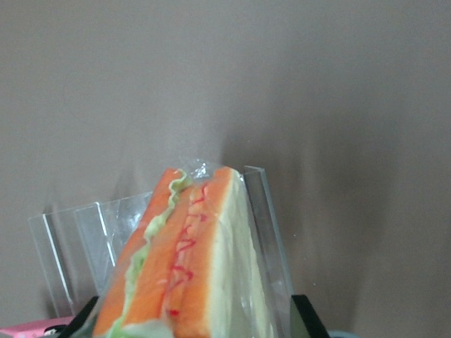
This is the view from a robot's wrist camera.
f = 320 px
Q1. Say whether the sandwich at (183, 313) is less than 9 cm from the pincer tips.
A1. Yes

